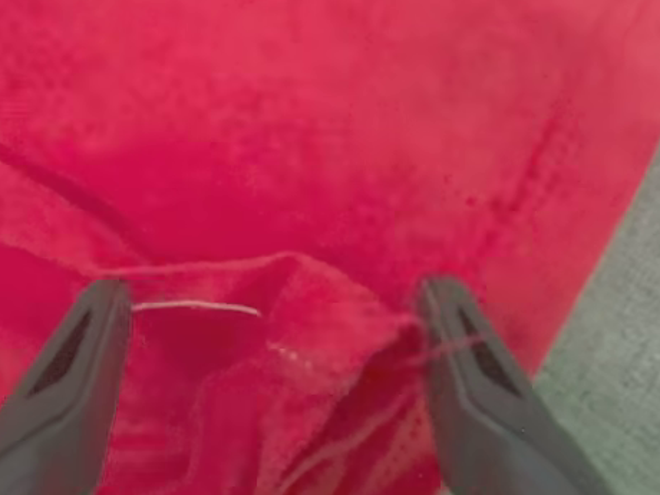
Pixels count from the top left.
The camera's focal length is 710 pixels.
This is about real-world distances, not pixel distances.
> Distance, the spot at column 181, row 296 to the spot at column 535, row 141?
Somewhere around 73 mm.
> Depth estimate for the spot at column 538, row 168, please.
Looks like 138 mm.
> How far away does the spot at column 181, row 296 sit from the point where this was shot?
Approximately 123 mm.
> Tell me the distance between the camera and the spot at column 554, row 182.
Depth: 138 mm.
